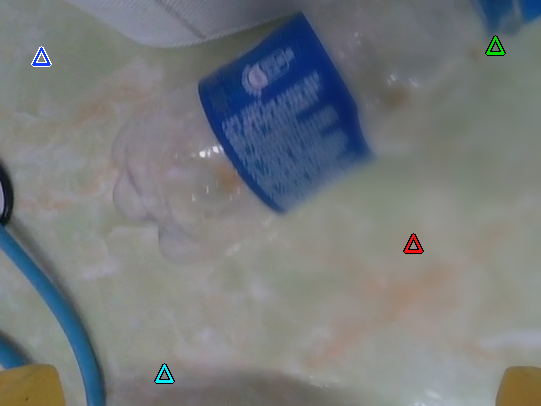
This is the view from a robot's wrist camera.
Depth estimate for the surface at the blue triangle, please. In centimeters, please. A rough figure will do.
approx. 23 centimetres
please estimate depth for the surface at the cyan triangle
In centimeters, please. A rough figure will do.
approx. 21 centimetres
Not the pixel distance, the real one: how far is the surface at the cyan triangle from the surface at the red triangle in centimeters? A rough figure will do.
approx. 13 centimetres
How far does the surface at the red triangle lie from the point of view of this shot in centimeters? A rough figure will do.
approx. 18 centimetres
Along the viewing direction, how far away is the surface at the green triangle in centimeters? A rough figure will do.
approx. 17 centimetres
